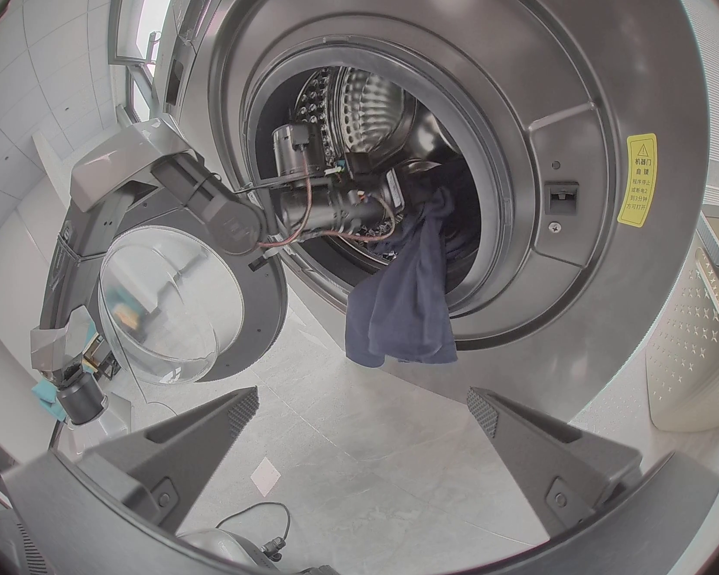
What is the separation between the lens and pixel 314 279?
0.432m

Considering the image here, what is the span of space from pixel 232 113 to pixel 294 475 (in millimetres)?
738

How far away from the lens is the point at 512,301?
188 millimetres

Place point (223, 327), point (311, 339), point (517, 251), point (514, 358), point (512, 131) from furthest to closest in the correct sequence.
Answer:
point (311, 339) > point (223, 327) > point (514, 358) > point (517, 251) > point (512, 131)

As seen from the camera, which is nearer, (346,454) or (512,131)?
(512,131)

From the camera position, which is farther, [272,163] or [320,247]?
[320,247]

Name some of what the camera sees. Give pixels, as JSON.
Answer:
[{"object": "navy garment", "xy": [407, 300]}]

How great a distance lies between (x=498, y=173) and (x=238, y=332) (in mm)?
459

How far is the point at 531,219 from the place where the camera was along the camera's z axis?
5.04 inches

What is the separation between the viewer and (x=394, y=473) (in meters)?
0.397

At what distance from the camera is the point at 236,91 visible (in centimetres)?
17.7

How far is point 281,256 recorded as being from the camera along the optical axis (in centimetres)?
40.2

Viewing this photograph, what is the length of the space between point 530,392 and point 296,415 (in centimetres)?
59.4

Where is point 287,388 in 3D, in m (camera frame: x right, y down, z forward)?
(-0.235, 0.335, 0.691)

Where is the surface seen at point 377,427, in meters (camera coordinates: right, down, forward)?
(0.044, 0.339, 0.492)

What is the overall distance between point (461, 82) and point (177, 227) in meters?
0.404

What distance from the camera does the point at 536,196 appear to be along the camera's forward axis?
0.115 m

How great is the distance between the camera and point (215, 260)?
1.093ft
